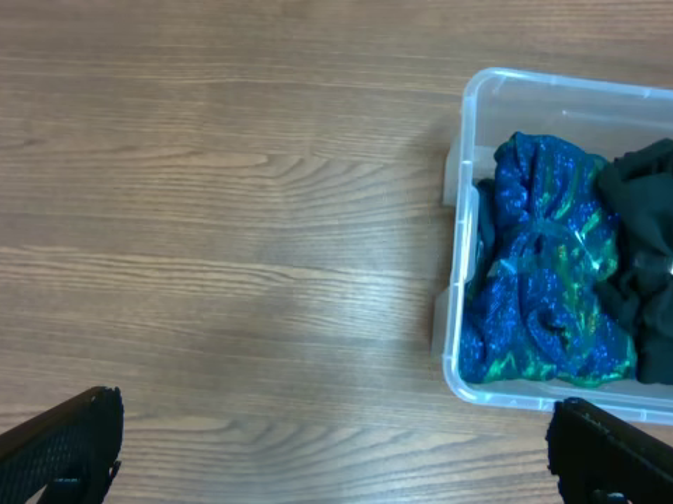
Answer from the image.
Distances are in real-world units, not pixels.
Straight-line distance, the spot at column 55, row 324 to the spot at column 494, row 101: 49.3cm.
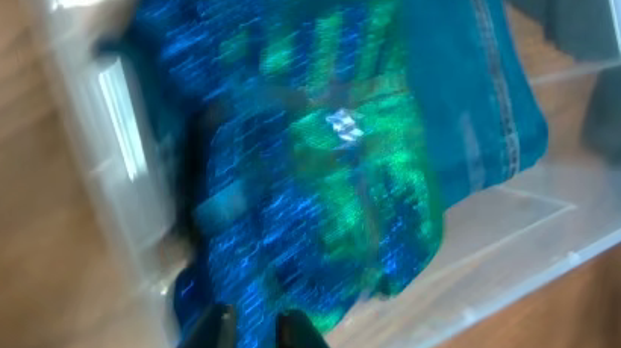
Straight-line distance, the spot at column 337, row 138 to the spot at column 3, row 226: 21.1cm.
